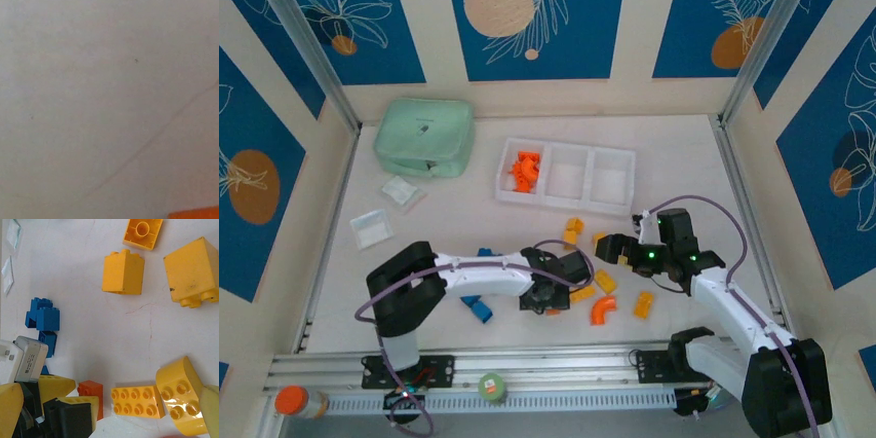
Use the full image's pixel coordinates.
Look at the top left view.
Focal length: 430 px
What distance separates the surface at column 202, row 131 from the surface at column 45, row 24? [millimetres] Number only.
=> 39
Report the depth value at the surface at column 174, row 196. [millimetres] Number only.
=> 94
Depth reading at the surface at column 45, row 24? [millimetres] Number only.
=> 89
